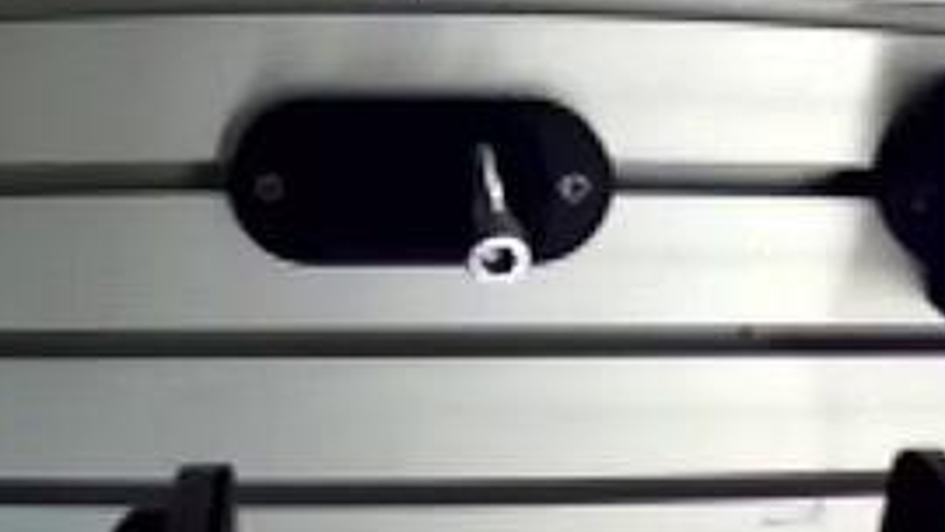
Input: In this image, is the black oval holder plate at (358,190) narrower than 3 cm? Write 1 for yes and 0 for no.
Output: 0
